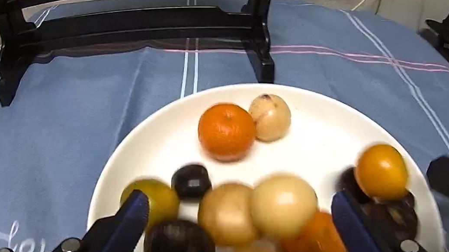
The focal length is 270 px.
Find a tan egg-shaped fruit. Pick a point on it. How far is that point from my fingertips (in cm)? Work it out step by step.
Where the fingertips would meet: at (238, 189), depth ≈ 13.1 cm
Tan egg-shaped fruit: at (271, 116), depth ≈ 22.4 cm
Forward = object depth − fingertip depth = 22.4 − 13.1 = 9.3 cm
Right of the fingertips ≈ 2.8 cm
Down from the fingertips ≈ -3.8 cm
Total distance = √(forward² + right² + down²) = √(9.3² + 2.8² + (-3.8)²) = 10.4 cm
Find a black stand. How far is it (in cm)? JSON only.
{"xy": [24, 42], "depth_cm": 26.3}
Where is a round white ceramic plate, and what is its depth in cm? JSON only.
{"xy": [329, 133], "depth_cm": 23.8}
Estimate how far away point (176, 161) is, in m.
0.207
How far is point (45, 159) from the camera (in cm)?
19.1
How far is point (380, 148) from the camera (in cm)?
15.9
